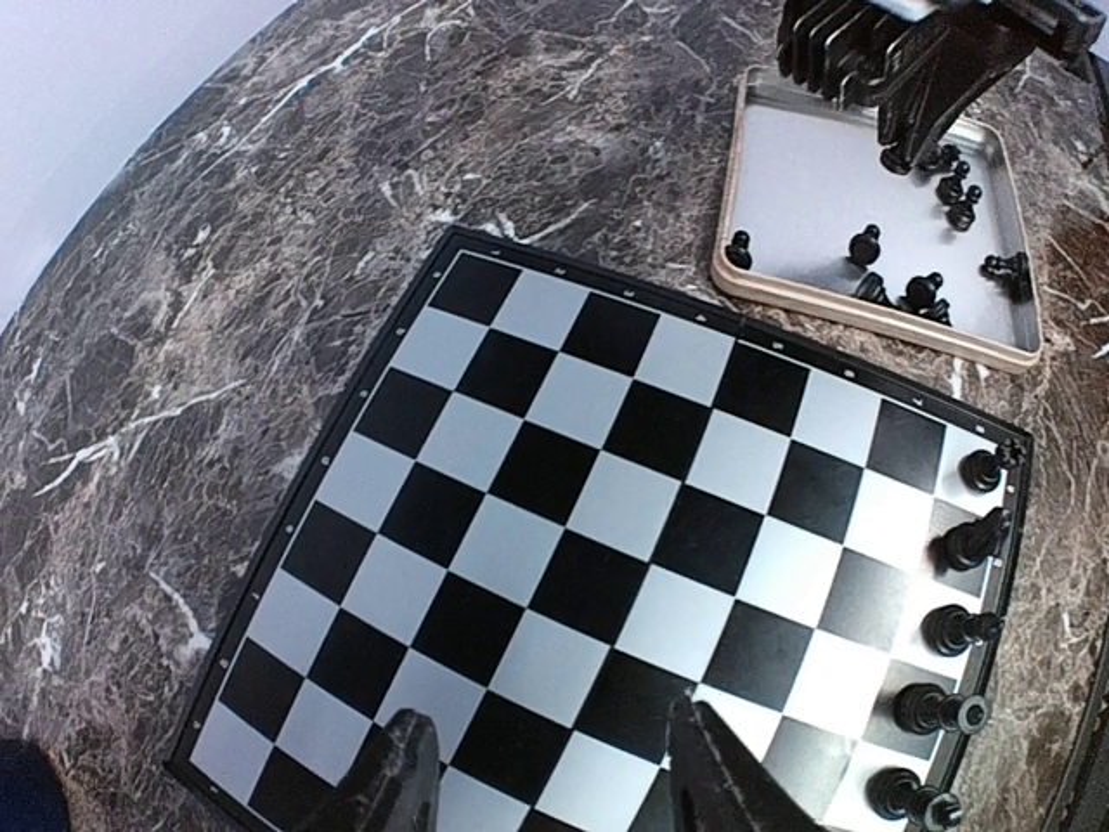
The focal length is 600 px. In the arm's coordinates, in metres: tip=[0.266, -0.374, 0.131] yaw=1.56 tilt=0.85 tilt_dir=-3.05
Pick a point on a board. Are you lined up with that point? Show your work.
Board: at (591, 494)
Where the gripper would land if lowered vertically: (586, 702)
Gap right in the image: about 0.003 m
Gap up in the image: about 0.073 m
Image right, in the arm's axes = (cos(yaw), sin(yaw)) = (cos(1.56), sin(1.56)) = (0.011, 1.000)
Image up, in the arm's axes = (-sin(yaw), cos(yaw)) = (-1.000, 0.011)
Move = gap right * image right + gap up * image up = 0.003 * (0.011, 1.000) + 0.073 * (-1.000, 0.011) = (-0.073, 0.004) m
Goal = tip + move = (0.266, -0.374) + (-0.073, 0.004) = (0.193, -0.370) m
Length of the move = sqrt((-0.073)^2 + 0.004^2) = 0.073 m
Lined up (within 0.02 m)? 0.073 >= 0.02, so no
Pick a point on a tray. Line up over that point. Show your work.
Tray: at (810, 182)
Where the gripper would land if lowered vertically: (586, 702)
Gap right in the image: about 0.127 m
Gap up in the image: about 0.234 m
Image right, in the arm's axes = (cos(yaw), sin(yaw)) = (cos(1.56), sin(1.56)) = (0.011, 1.000)
Image up, in the arm's axes = (-sin(yaw), cos(yaw)) = (-1.000, 0.011)
Move = gap right * image right + gap up * image up = 0.127 * (0.011, 1.000) + 0.234 * (-1.000, 0.011) = (-0.233, 0.130) m
Goal = tip + move = (0.266, -0.374) + (-0.233, 0.130) = (0.033, -0.244) m
Length of the move = sqrt((-0.233)^2 + 0.130^2) = 0.267 m
Lined up before the move (within 0.02 m)? 0.267 >= 0.02, so no
